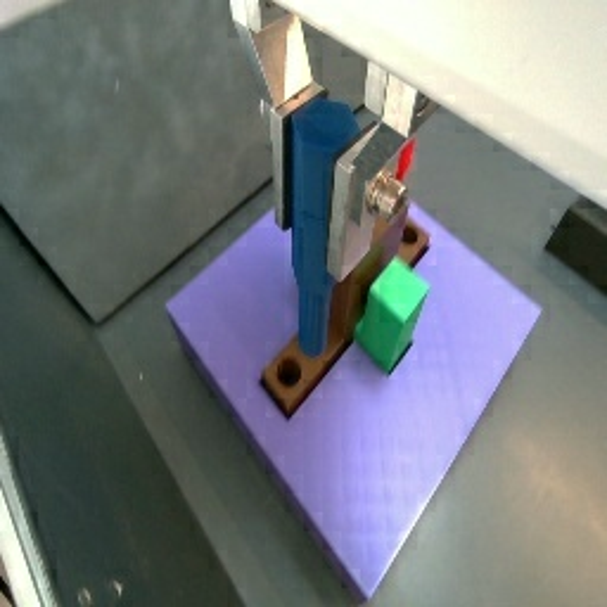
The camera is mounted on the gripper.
Prompt: From where this photo was taken, how far away is point (x=420, y=32) (centimeters)?
Response: 6.7 centimetres

Prompt: Point (x=598, y=439) nearer to the lens than point (x=541, y=197)?
Response: yes

Prompt: Could you work out the distance between point (x=598, y=439) and point (x=371, y=475) (centimeters)?
Response: 21.9 centimetres

Prompt: Is it the case that point (x=449, y=392) lies farther from the camera than point (x=506, y=245)?
Response: no

Prompt: camera distance: point (x=205, y=342) less than point (x=371, y=475)?
Response: no

Prompt: How far are point (x=449, y=392) and point (x=506, y=245) from each other (centimeters)?
Response: 20.6 centimetres

